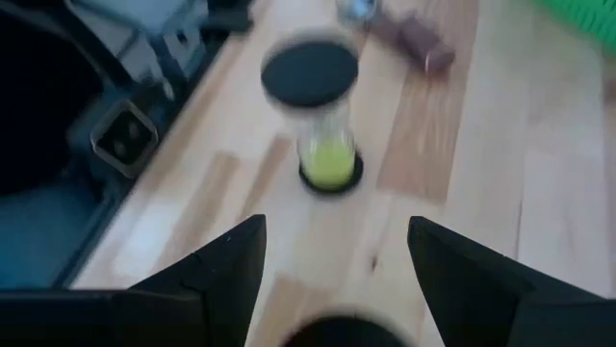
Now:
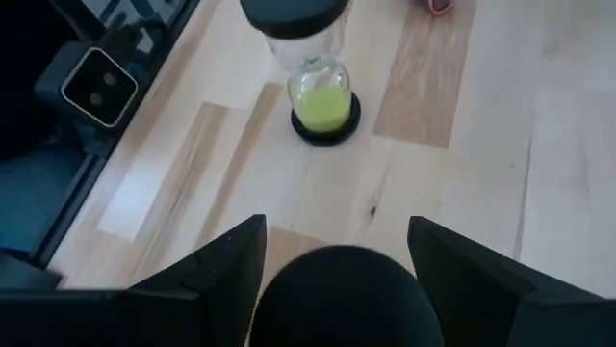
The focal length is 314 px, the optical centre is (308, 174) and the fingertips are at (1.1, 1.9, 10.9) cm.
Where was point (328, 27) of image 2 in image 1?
[337, 99]
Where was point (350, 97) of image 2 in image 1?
[354, 154]
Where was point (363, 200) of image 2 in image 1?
[364, 253]
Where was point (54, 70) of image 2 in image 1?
[84, 122]
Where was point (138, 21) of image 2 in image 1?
[161, 76]
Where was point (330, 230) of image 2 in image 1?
[333, 279]
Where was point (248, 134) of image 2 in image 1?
[258, 184]
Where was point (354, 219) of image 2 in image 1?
[356, 270]
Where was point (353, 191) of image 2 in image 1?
[355, 243]
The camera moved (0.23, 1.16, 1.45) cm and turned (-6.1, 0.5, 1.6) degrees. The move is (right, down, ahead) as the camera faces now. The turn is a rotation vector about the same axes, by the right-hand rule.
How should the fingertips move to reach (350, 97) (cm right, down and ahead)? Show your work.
Match in image 1: (354, 154)
Lens distortion: small
Without the rotation = (354, 154) rotated by (6.1, -0.5, -1.6) degrees = (351, 119)
Shift in y = 119 − 97 = 22 px
Pixels from centre = 119 − 174 = -55 px
Depth = (focal length × move down − pixels from centre × move ahead) / shift = (314 × 1.16 − (-55) × 1.45) / 22 = (364.24 − (-79.75)) / 22 = 443.99 / 22 = 20.2 cm
Right of the camera = (x − centre x) × depth / focal length = (350 − 308) × 20.2 / 314 = 2.7 cm
Down from the camera = (y − centre y) × depth / focal length = (97 − 174) × 20.2 / 314 = -5.0 cm
Offset = (right, down, depth) − fingertips = (2.7, -5.0, 20.2) − (1.1, 1.9, 10.9) = (1.6, -6.9, 9.3) cm
Between the fingers? no
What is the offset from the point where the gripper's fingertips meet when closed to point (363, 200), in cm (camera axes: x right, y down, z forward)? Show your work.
Match in image 1: (364, 253)
Lens distortion: small
Without the rotation = (364, 253) rotated by (6.1, -0.5, -1.6) degrees = (362, 217)
Shift in y = 217 − 200 = 17 px
Pixels from centre = 217 − 174 = 43 px
Depth = (focal length × move down − pixels from centre × move ahead) / shift = (314 × 1.16 − 43 × 1.45) / 17 = (364.24 − 62.35) / 17 = 301.89 / 17 = 17.8 cm
Right of the camera = (x − centre x) × depth / focal length = (363 − 308) × 17.8 / 314 = 3.1 cm
Down from the camera = (y − centre y) × depth / focal length = (200 − 174) × 17.8 / 314 = 1.5 cm
Offset = (right, down, depth) − fingertips = (3.1, 1.5, 17.8) − (1.1, 1.9, 10.9) = (2.0, -0.4, 6.9) cm
Between the fingers? no
